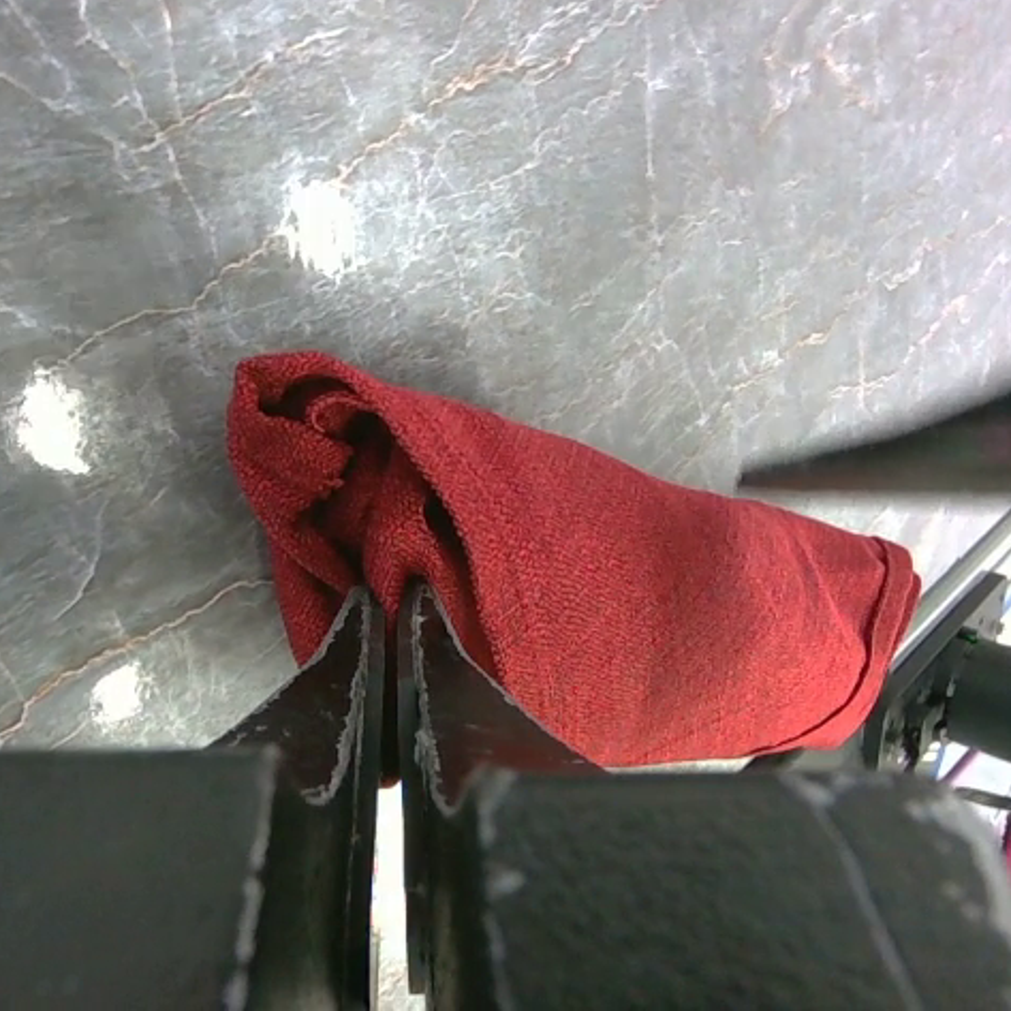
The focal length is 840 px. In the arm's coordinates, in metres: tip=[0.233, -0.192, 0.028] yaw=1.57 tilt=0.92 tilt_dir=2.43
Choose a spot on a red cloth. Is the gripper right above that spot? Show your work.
Red cloth: at (663, 620)
Where the gripper would land: (318, 574)
Offset right in the image ≈ 0.055 m
Offset up in the image ≈ -0.011 m
Image right, in the arm's axes = (cos(yaw), sin(yaw)) = (cos(1.57), sin(1.57)) = (0.001, 1.000)
Image up, in the arm's axes = (-sin(yaw), cos(yaw)) = (-1.000, 0.001)
Move = offset right × image right + offset up × image up = 0.055 × (0.001, 1.000) + (-0.011) × (-1.000, 0.001) = (0.011, 0.055) m
Target = tip + move = (0.233, -0.192) + (0.011, 0.055) = (0.244, -0.137) m
Distance to move = √(0.011² + 0.055²) = 0.056 m
Lined up (within 0.02 m)? 0.056 ≥ 0.02, so no
